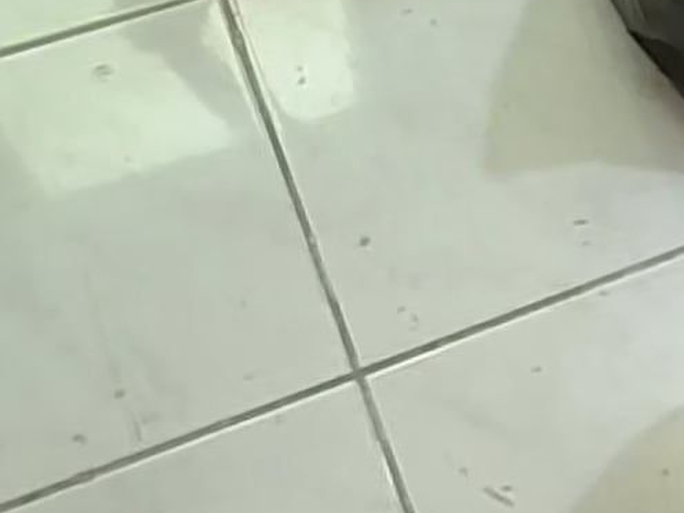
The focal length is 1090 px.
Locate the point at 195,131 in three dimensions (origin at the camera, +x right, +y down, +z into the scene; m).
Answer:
(-0.099, -0.086, 0.752)

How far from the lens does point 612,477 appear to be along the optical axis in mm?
653

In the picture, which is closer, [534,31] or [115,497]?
[115,497]

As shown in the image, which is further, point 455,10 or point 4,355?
point 455,10

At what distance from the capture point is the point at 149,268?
72.5 centimetres

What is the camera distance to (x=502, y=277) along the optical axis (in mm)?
693

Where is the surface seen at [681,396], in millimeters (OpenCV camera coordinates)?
(211, 87, 664)

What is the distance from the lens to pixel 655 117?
0.731 metres

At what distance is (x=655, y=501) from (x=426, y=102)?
0.982 ft

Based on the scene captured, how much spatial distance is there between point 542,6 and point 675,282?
0.220 metres

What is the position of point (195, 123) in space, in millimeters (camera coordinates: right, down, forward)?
(-99, -92, 754)

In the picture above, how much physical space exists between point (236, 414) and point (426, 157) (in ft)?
0.673

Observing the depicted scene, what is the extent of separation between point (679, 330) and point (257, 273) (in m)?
0.272

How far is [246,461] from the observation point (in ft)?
2.188

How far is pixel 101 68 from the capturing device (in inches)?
30.61

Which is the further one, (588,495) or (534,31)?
(534,31)

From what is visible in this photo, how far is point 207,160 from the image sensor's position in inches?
29.29

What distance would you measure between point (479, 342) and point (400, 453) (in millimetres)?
83

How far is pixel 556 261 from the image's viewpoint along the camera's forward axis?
0.701 m

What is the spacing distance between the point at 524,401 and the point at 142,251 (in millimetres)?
265

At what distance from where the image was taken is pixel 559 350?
0.675 meters
